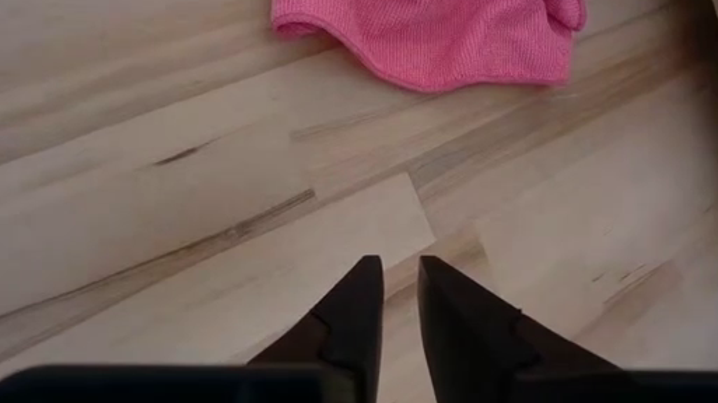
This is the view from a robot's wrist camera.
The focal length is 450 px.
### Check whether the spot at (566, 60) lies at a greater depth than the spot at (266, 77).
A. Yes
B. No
A.

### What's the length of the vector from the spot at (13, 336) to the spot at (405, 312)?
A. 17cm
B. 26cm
A.

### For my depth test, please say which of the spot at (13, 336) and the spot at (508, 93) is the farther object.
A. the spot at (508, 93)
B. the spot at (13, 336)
A.

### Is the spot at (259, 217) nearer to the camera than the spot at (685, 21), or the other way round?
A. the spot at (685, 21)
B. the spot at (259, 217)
B.

